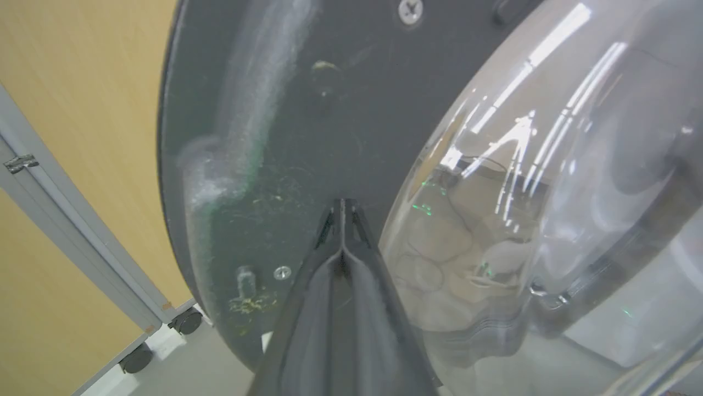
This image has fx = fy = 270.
1. What's the distance to the spot at (196, 368) from the camera position? Measure in millimeters. Roughly is fine.
Approx. 606 mm.
2. Does the spot at (209, 377) fall at a range of less than 1000 mm from the camera?
Yes.
3. Along the viewing direction, how far away is the spot at (194, 374)? Measure in millimeters. Roughly is fine.
Approx. 596 mm.
4. From the spot at (123, 370), how far is the spot at (174, 381)? Measure in millimeters. Roughly is fine.
Approx. 147 mm.
